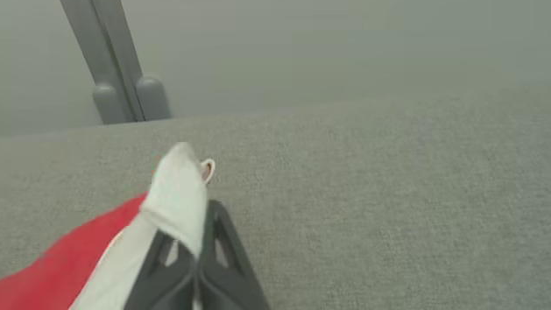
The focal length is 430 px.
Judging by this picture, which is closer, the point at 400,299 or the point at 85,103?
the point at 400,299

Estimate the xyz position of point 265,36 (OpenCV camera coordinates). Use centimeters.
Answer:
(-1.4, -15.8, 59.7)

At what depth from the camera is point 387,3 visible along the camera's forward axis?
588 mm

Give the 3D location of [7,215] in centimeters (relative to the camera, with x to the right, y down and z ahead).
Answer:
(-18.6, 4.3, 26.9)

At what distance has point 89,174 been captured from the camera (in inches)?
11.91

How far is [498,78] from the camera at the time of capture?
69.0 cm

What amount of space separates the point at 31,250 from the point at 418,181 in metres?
0.244

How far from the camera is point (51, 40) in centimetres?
55.3

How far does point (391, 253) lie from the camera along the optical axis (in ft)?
0.807

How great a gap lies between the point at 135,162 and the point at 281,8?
341 millimetres

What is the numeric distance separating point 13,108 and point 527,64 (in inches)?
29.79

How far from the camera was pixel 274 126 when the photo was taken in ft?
1.137

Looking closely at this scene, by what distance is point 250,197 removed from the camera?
277 millimetres

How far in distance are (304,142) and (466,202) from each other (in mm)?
107

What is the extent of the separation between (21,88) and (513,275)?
0.635 m

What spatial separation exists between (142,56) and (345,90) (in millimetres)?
299

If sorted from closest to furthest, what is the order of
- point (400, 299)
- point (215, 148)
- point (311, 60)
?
point (400, 299) < point (215, 148) < point (311, 60)

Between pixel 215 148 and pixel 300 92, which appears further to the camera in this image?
pixel 300 92

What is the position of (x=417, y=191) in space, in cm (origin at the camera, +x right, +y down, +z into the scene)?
(8.3, 2.2, 28.1)

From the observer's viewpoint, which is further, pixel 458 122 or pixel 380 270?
pixel 458 122

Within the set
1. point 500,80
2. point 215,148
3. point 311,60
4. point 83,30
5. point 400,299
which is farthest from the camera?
point 500,80

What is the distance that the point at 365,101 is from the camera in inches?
14.65

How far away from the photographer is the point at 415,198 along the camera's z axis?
0.276 meters
